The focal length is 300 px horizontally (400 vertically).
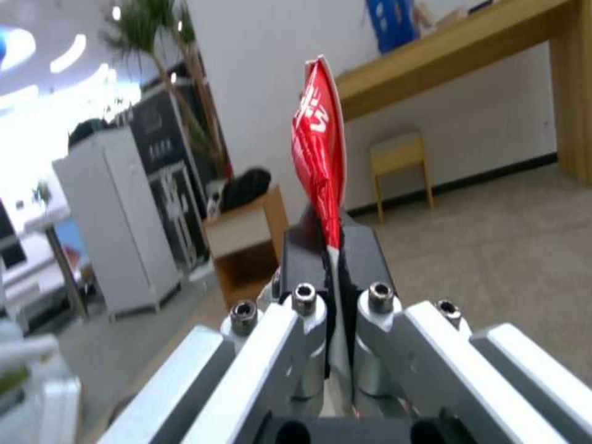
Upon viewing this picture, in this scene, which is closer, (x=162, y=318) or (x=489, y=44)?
(x=489, y=44)

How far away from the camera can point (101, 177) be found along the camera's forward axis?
204.8cm

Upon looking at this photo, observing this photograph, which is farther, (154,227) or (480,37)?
(154,227)

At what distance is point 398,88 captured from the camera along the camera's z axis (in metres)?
1.896

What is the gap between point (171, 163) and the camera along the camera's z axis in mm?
3127

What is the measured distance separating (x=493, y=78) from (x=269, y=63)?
1498mm

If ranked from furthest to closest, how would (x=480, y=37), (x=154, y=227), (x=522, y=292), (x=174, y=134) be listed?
(x=174, y=134) → (x=154, y=227) → (x=480, y=37) → (x=522, y=292)

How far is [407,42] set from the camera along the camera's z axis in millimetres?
1631

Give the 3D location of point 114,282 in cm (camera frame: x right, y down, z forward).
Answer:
(-136.6, 34.7, 224.4)

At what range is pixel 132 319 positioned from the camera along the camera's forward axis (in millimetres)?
2268

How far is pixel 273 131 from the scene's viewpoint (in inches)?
93.34

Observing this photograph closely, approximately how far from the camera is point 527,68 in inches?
70.29

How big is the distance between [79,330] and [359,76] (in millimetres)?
2730

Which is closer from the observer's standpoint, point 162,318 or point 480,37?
point 480,37

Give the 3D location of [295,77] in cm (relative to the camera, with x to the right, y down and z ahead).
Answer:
(-0.4, -79.6, 221.2)

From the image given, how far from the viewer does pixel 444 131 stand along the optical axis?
2011mm

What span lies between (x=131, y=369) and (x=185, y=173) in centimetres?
142.3

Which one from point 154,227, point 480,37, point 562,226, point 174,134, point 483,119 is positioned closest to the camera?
point 562,226

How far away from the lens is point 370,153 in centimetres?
197.4

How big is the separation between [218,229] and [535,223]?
154.6 cm

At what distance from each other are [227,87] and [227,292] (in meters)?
1.319

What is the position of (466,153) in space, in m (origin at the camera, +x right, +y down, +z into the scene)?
(1.134, -0.340, 1.988)

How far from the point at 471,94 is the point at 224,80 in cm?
179.2
